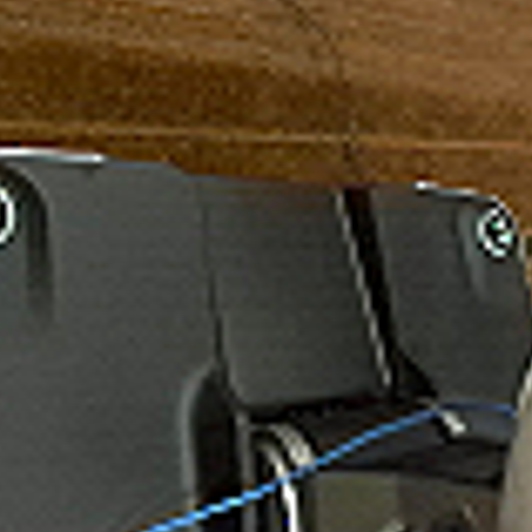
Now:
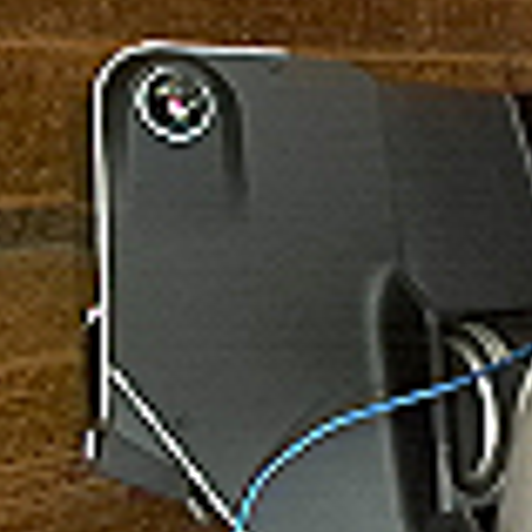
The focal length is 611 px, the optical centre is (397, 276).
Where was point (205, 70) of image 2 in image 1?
[6, 172]
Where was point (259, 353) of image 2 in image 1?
[59, 469]
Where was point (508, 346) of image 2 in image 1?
[312, 450]
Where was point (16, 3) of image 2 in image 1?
out of view
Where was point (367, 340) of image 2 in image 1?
[178, 445]
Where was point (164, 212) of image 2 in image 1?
out of view
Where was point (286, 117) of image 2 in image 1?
[98, 223]
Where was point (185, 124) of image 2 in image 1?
out of view
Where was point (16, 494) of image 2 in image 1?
out of view
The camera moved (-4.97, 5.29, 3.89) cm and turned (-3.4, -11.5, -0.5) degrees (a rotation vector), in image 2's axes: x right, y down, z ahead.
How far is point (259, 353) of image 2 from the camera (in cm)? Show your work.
In image 1: (59, 469)
Lens distortion: small
Corrected for the turn = (59, 469) rotated by (3.4, 11.5, 0.5) degrees = (207, 414)
Disparity in y = 414 - 353 = 61 px
Pixels from centre = 414 - 276 = 138 px
Depth = (focal length * move down - pixels from centre * move ahead) / disparity = (611 * 5.29 - 138 * 3.89) / 61 = (3232.19 - 536.82) / 61 = 2695.37 / 61 = 44.2 cm
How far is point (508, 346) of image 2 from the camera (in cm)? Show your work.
In image 1: (312, 450)
Lens distortion: small
Corrected for the turn = (312, 450) rotated by (3.4, 11.5, 0.5) degrees = (434, 410)
Disparity in x = 434 - 508 = -74 px
Pixels from centre = 434 - 397 = 37 px
Depth = (focal length * move right - pixels from centre * move ahead) / disparity = (611 * (-4.97) - 37 * 3.89) / (-74) = (-3036.67 - 143.93) / (-74) = -3180.6 / (-74) = 43.0 cm
